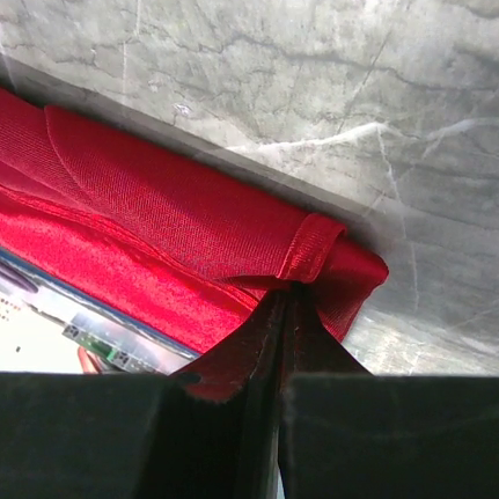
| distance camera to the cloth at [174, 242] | 0.116 m |
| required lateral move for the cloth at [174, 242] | left |
